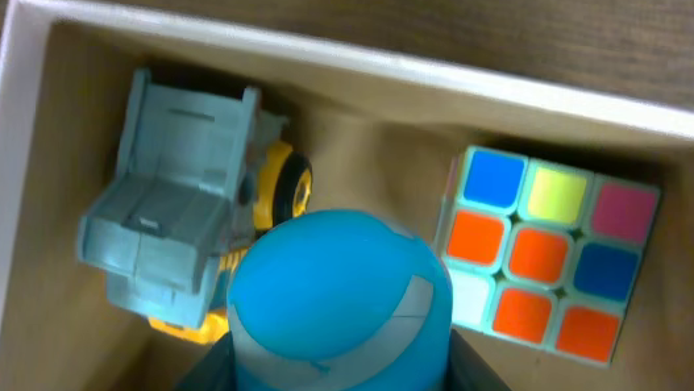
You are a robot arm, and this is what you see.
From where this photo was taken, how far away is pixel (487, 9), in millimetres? 191
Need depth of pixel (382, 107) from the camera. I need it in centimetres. 15.6
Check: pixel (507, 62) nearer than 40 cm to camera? yes
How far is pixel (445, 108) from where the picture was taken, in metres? 0.125
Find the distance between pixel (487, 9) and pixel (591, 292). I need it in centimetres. 12.6
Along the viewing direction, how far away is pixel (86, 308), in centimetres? 16.0
